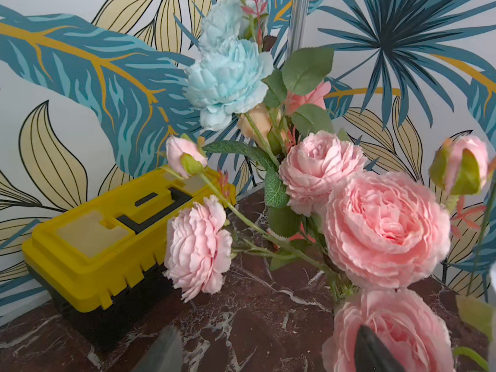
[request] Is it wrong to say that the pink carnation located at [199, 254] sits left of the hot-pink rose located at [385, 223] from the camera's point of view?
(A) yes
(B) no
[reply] B
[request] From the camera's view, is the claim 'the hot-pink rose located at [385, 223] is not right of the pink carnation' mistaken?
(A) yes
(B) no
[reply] A
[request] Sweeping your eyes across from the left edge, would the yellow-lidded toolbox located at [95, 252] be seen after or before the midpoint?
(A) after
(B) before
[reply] B
